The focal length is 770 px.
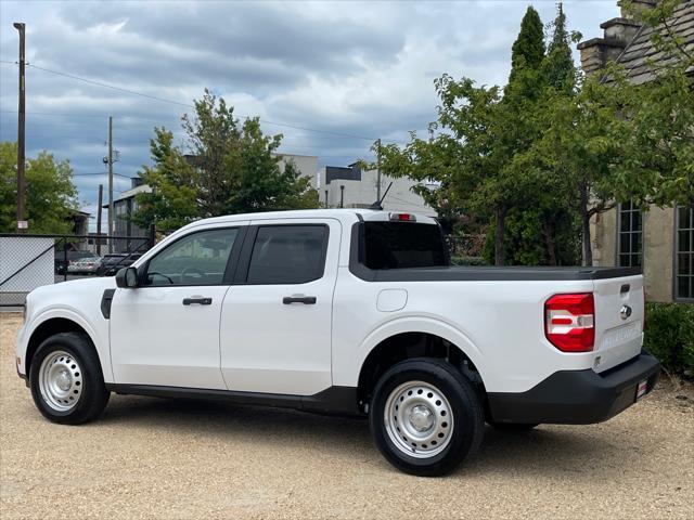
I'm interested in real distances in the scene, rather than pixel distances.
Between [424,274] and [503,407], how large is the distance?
1.04 meters

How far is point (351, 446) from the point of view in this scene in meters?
6.11

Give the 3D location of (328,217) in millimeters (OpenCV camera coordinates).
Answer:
(-147, -332, 5961)

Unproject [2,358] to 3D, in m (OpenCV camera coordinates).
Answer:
(-5.01, 1.43, 11.18)

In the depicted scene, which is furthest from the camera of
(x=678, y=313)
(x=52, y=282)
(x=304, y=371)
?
(x=52, y=282)

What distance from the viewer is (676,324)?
8242 mm

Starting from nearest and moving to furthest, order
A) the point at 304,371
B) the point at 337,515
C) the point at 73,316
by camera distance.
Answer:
the point at 337,515, the point at 304,371, the point at 73,316

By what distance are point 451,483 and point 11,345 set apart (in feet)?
31.1

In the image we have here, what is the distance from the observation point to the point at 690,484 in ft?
16.9

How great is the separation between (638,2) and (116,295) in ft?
37.7

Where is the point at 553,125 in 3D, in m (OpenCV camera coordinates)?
(2.24, -1.47, 8.35)

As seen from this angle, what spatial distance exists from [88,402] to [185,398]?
101 cm

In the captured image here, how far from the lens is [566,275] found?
192 inches

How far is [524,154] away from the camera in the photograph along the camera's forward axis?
1048 cm

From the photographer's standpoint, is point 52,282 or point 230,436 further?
point 52,282

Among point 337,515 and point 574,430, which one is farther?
point 574,430

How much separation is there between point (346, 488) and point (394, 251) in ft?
6.30

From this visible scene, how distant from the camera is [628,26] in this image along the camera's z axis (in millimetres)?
14461

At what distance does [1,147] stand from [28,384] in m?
38.7

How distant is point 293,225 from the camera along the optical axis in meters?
6.10

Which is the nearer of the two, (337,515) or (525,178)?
(337,515)

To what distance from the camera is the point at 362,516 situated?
176 inches

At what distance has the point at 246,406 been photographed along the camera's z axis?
7641mm
